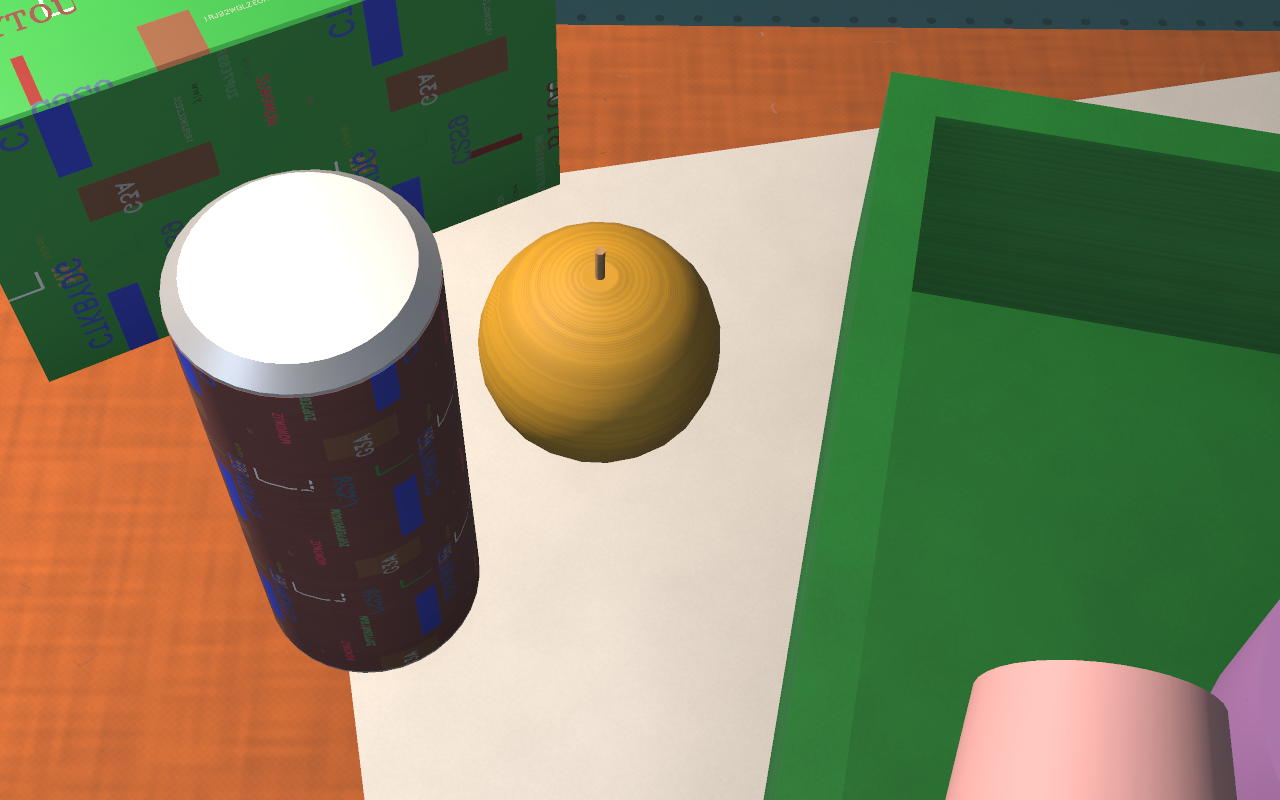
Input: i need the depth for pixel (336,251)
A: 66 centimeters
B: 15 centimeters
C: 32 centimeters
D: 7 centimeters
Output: C
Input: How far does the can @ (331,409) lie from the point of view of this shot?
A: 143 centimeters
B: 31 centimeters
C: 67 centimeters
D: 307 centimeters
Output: B
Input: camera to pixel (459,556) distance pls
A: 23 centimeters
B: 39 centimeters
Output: B
